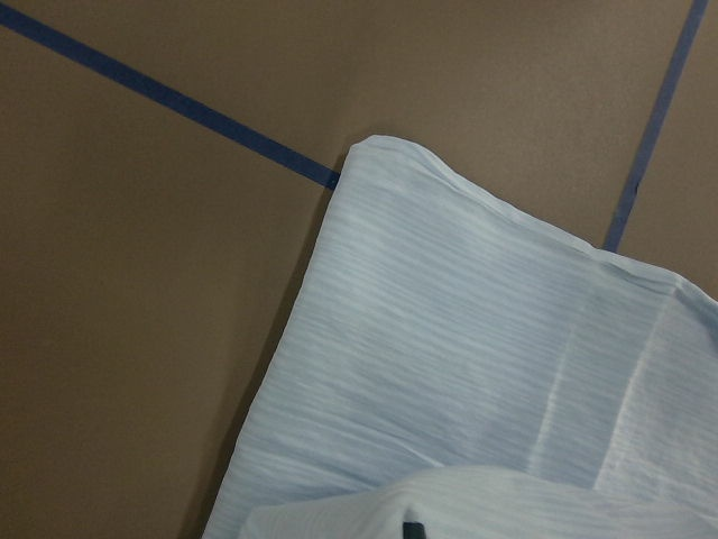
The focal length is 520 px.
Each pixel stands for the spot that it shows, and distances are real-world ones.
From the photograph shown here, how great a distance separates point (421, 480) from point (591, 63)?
25.6 cm

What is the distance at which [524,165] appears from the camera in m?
0.299

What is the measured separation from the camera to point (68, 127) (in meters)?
0.256

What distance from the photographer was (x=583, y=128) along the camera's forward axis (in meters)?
0.307

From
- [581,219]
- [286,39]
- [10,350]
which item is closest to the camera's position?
[10,350]

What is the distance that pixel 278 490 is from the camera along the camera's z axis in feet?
0.876

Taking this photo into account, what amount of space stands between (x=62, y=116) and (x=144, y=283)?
9.1cm

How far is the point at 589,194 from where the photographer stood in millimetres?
306

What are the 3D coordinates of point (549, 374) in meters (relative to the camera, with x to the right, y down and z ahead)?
(0.107, 0.058, 0.296)

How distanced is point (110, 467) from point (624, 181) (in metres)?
0.322

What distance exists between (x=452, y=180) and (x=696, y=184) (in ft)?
0.530

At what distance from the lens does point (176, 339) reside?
262mm

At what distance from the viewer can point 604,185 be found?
308 millimetres

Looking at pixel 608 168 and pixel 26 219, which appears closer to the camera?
pixel 26 219

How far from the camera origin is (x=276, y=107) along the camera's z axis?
0.901 feet

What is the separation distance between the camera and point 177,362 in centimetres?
26.2

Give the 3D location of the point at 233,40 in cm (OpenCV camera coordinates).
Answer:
(-6.6, -12.1, 27.2)

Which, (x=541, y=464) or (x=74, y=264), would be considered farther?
(x=541, y=464)

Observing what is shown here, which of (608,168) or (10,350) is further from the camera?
(608,168)

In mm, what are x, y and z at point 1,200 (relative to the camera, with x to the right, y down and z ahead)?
(-172, -35, 249)

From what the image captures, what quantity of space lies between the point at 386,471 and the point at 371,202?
0.142 m

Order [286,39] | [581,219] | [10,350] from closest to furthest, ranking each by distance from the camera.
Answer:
[10,350] < [286,39] < [581,219]
